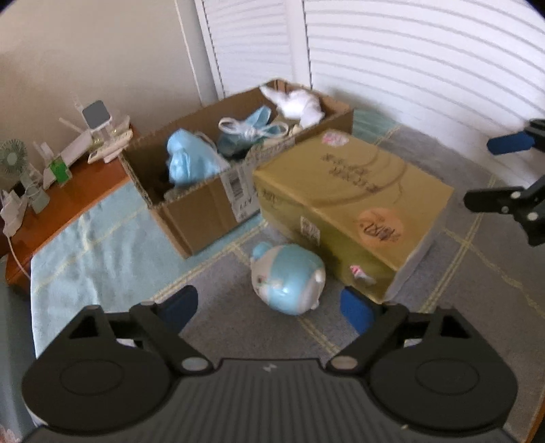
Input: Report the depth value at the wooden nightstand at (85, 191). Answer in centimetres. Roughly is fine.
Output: 45
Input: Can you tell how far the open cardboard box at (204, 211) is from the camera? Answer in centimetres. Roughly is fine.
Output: 20
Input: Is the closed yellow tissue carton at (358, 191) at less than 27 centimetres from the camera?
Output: yes
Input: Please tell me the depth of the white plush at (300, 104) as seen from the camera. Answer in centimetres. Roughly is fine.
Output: 25
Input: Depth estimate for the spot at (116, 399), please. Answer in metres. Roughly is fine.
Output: 0.04
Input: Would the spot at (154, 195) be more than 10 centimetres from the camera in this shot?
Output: yes
